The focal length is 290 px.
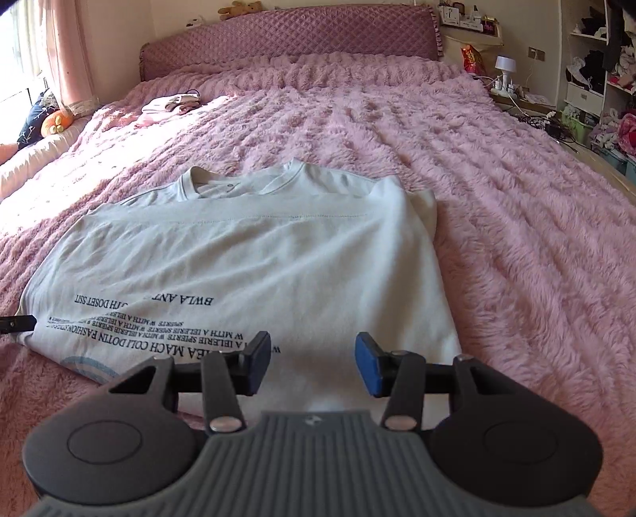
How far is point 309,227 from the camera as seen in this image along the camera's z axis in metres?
0.300

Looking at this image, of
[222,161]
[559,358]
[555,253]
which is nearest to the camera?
[559,358]

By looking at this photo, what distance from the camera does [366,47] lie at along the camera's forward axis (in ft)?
4.634

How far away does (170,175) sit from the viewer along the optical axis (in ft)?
1.575

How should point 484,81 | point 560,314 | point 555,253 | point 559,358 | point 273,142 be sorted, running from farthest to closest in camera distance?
1. point 484,81
2. point 273,142
3. point 555,253
4. point 560,314
5. point 559,358

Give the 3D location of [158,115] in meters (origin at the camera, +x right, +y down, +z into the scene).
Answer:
(-0.683, -0.668, 1.064)

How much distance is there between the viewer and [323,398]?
0.166 meters

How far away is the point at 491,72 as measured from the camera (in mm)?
1292

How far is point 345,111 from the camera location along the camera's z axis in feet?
2.335

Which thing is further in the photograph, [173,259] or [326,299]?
[173,259]

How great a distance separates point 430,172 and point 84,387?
1.534 ft

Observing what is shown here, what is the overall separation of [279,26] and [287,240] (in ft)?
6.155

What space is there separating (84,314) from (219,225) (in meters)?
0.180

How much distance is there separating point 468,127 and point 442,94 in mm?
470

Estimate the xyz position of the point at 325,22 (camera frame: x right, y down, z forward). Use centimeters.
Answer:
(7.2, -149.5, 137.2)

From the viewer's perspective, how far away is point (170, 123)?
948 millimetres

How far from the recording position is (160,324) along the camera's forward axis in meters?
0.216

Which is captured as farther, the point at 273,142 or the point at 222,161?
the point at 273,142

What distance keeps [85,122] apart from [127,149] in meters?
0.927

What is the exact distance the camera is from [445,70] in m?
1.111

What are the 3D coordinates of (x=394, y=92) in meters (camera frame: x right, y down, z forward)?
(0.324, -0.702, 1.023)

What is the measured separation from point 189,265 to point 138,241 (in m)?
0.105

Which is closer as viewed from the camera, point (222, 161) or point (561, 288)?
point (561, 288)
